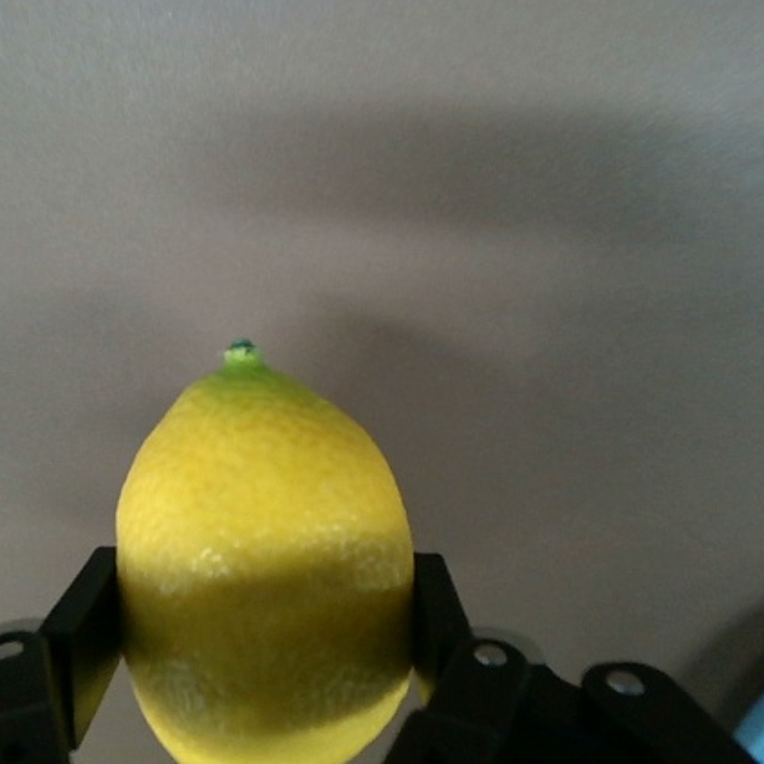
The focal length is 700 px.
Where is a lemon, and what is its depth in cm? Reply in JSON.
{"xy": [264, 537], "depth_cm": 13.3}
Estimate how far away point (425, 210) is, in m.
0.214
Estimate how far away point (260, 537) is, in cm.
13.3
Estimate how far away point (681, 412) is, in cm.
23.4
